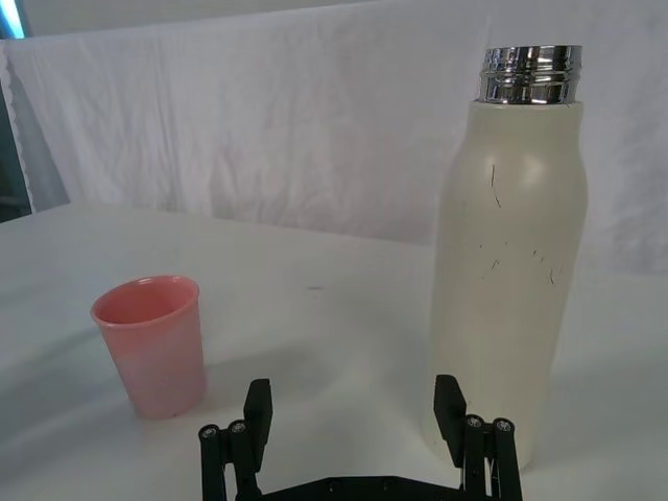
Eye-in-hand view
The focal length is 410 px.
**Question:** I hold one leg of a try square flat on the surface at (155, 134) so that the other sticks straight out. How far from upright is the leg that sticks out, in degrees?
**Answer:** 88 degrees

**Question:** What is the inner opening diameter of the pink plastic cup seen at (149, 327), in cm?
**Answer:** 6.1cm

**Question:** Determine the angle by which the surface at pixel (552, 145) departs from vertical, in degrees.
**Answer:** 15 degrees

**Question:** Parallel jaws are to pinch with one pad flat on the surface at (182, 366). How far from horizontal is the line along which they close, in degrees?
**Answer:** 4 degrees

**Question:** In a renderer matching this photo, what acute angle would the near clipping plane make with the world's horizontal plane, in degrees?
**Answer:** 67 degrees

